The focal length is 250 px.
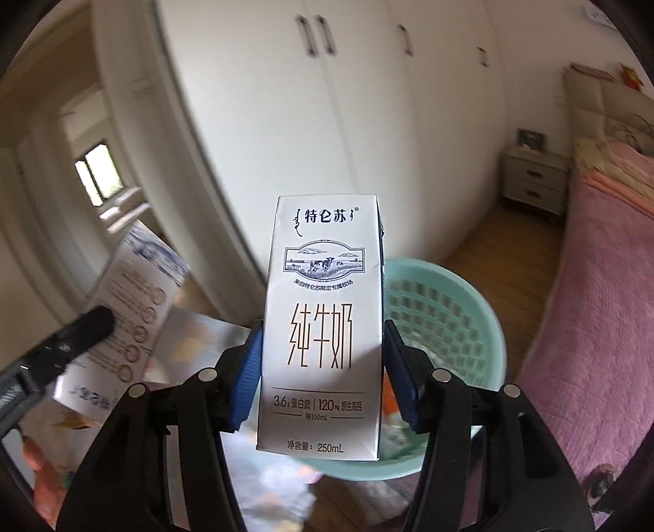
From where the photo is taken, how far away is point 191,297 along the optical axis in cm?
178.0

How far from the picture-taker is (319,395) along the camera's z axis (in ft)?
0.291

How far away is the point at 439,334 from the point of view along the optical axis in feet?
1.047

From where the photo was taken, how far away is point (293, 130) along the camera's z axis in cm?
51.2

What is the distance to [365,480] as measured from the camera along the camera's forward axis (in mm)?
135

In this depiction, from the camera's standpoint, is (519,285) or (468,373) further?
(519,285)

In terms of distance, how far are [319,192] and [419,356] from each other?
58.3cm

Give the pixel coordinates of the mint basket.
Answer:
(446, 311)

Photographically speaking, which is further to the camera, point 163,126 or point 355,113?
point 163,126

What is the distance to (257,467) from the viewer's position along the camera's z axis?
19.7 cm

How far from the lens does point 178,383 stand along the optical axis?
223 millimetres

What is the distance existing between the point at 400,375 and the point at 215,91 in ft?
1.736

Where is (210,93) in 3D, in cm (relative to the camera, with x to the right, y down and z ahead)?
(-22.1, -33.2, 36.1)

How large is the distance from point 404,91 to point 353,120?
277 millimetres

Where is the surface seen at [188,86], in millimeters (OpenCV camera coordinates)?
(-256, -333, 326)

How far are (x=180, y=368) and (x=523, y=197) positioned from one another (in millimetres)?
1994

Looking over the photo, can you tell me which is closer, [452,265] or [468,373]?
[468,373]

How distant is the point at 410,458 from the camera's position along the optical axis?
13.9 cm

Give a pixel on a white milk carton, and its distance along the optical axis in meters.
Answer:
(323, 327), 0.097 meters
